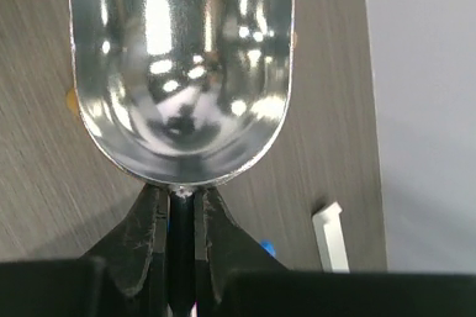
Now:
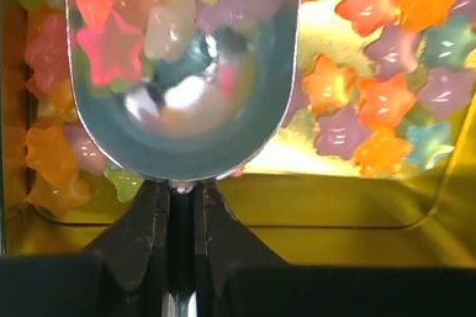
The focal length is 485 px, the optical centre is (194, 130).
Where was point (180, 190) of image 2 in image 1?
moved
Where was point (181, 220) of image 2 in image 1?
on the gripper
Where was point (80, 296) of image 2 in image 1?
on the gripper
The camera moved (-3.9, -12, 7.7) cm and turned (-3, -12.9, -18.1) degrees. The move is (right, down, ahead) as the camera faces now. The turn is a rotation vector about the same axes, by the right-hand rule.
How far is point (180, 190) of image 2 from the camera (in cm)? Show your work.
In image 1: it moved, so can't triangulate
Estimated depth ≈ 11.8 cm
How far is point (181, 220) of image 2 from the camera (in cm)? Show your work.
In image 1: it moves with the camera, so can't triangulate
Estimated depth ≈ 11.1 cm
